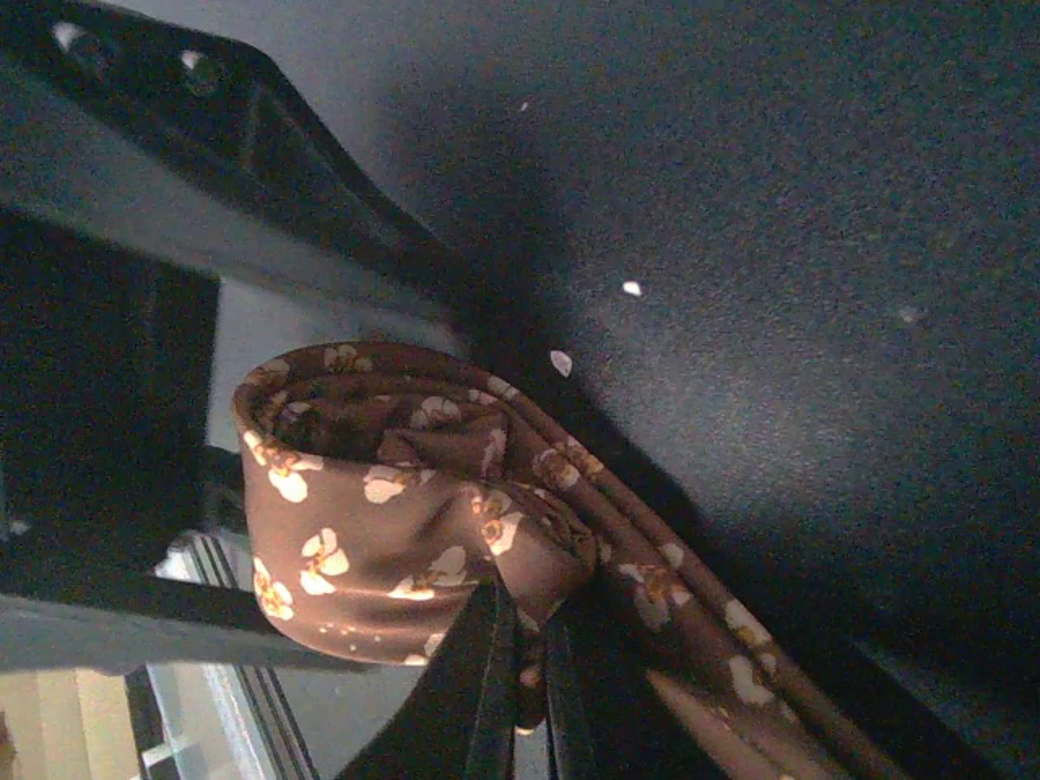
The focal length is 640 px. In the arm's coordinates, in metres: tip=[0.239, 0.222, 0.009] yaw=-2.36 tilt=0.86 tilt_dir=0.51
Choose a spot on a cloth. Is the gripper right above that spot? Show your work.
Cloth: pixel (410, 480)
Spot straight below the gripper: (573, 592)
Error right in the image ≈ -0.007 m
Error up in the image ≈ 0.024 m
Image right, in the arm's axes = (cos(yaw), sin(yaw)) = (cos(-2.36), sin(-2.36)) = (-0.710, -0.704)
Image up, in the arm's axes = (-sin(yaw), cos(yaw)) = (0.704, -0.710)
Move = error right × image right + error up × image up = -0.007 × (-0.710, -0.704) + 0.024 × (0.704, -0.710) = (0.022, -0.012) m
Goal = tip + move = (0.239, 0.222) + (0.022, -0.012) = (0.261, 0.210) m
Length of the move = √(0.022² + (-0.012)²) = 0.025 m
Lined up (within 0.02 m)? 0.025 ≥ 0.02, so no
